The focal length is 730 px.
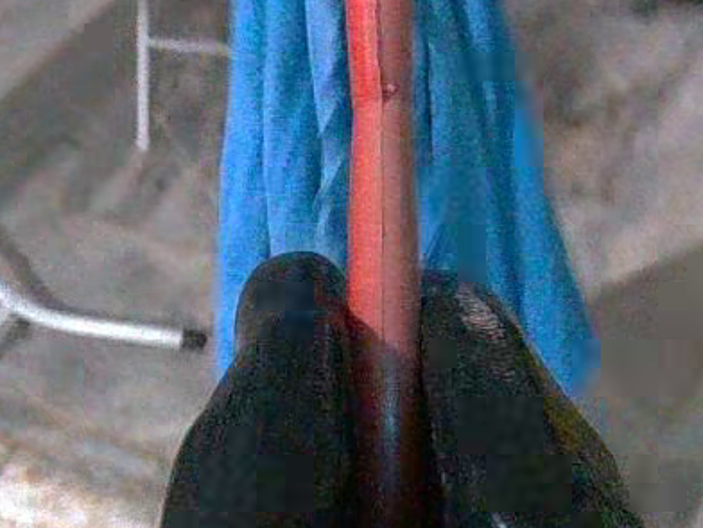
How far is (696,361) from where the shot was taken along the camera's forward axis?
88.4cm

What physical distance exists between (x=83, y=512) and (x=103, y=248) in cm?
42.9

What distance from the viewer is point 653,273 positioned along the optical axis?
3.184 ft

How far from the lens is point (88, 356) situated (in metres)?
0.974

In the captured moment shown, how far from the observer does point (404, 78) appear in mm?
97

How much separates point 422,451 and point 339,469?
15 mm

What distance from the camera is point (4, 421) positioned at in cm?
92.3

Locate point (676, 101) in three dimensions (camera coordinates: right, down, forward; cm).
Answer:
(52.9, -26.6, 120.1)

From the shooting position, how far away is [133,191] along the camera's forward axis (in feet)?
3.931

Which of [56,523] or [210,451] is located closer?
[210,451]

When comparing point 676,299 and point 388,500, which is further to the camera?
point 676,299

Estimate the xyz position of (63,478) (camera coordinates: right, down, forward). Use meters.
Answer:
(-0.349, 0.259, 0.861)

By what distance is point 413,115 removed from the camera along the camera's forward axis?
3.79 inches

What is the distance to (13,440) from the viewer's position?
2.964 feet

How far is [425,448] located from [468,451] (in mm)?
11

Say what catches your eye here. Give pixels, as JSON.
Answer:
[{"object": "red hanger", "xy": [381, 92]}]

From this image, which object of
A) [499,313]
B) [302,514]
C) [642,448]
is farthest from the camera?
[642,448]
